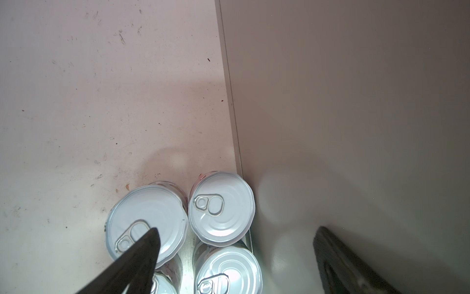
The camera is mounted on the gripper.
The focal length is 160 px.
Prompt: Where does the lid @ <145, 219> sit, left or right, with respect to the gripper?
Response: Left.

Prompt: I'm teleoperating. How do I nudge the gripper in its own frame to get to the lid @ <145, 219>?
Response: 8.9 cm to the left, 4.7 cm down, 5.4 cm forward.

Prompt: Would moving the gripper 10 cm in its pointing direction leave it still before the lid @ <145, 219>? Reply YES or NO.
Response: NO.

